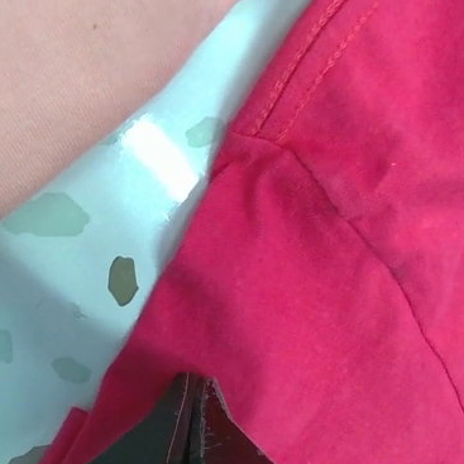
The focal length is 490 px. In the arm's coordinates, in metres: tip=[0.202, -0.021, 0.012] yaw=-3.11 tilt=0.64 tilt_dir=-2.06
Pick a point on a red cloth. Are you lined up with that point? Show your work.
Red cloth: pixel (390, 281)
Spot straight below the gripper: (189, 378)
Gap right in the image ≈ 0.067 m
Gap up in the image ≈ 0.027 m
Image right, in the arm's axes = (cos(yaw), sin(yaw)) = (cos(-3.11), sin(-3.11)) = (-1.000, -0.032)
Image up, in the arm's axes = (-sin(yaw), cos(yaw)) = (0.032, -1.000)
Move = gap right × image right + gap up × image up = 0.067 × (-1.000, -0.032) + 0.027 × (0.032, -1.000) = (-0.066, -0.029) m
Goal = tip + move = (0.202, -0.021) + (-0.066, -0.029) = (0.136, -0.050) m
Distance to move = √((-0.066)² + (-0.029)²) = 0.072 m
Lined up (within 0.02 m)? 0.072 ≥ 0.02, so no
